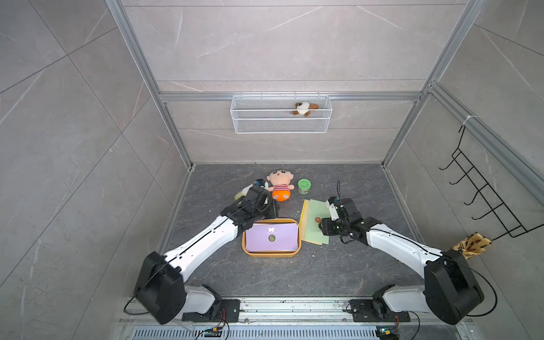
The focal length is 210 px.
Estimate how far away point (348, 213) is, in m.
0.682
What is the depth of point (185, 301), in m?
0.460
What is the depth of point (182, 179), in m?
1.223
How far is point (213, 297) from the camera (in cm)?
63.5
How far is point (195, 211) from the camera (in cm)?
102.6
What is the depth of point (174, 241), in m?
0.931
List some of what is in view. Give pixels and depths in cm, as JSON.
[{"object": "yellow patterned cloth", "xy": [473, 244], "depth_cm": 67.0}, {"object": "small brown white plush dog", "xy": [304, 108], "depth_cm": 88.3}, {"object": "white wire mesh basket", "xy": [295, 114], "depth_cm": 90.0}]
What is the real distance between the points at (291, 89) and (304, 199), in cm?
53.0
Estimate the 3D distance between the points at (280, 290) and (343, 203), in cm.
42.2
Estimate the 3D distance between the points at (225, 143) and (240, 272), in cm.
67.7
